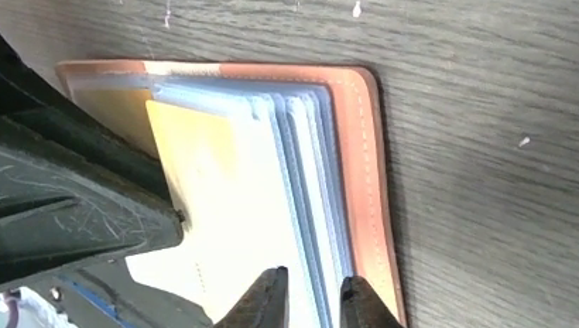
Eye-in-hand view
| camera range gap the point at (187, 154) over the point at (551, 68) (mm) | 77 |
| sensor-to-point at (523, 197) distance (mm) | 130 |
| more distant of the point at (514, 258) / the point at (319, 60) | point at (319, 60) |
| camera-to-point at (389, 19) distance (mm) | 139 |
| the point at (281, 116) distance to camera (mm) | 158 |
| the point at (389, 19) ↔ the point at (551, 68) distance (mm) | 39 |
